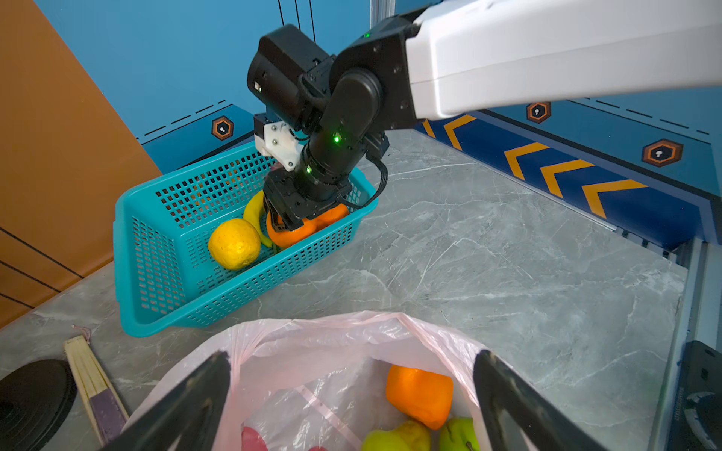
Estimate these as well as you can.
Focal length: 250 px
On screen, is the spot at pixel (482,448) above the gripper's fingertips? no
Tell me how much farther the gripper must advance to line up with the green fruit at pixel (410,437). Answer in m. about 0.081m
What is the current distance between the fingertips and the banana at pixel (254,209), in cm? about 42.5cm
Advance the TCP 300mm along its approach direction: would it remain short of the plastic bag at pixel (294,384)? no
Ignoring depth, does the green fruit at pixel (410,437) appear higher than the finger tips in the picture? no
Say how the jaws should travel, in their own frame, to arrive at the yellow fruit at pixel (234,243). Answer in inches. 6.9in to the left / 4.5in down / 10.7in forward
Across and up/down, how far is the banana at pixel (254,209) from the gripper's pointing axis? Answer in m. 0.177m to the left / 0.105m down
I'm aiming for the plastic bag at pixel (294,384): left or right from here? left
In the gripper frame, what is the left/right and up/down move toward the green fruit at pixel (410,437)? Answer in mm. 63mm to the right / 225mm down
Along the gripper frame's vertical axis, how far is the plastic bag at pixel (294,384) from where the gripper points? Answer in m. 0.213m down
